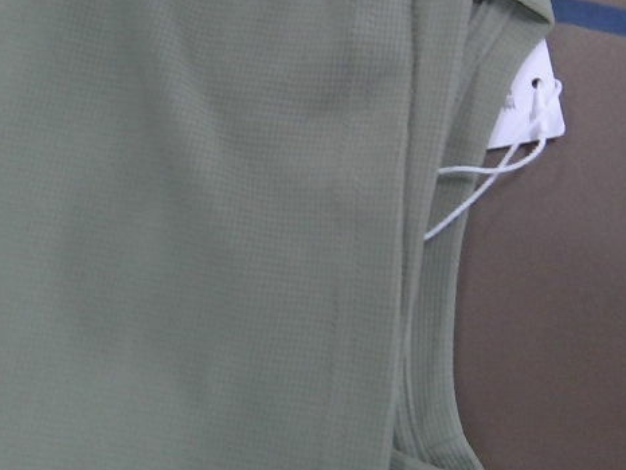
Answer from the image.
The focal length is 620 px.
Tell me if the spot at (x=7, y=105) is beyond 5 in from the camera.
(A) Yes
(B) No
(A) Yes
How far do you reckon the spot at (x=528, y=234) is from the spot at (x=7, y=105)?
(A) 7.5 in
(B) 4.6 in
(A) 7.5 in
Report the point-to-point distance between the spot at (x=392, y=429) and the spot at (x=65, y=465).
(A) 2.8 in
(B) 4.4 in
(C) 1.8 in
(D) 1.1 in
(B) 4.4 in
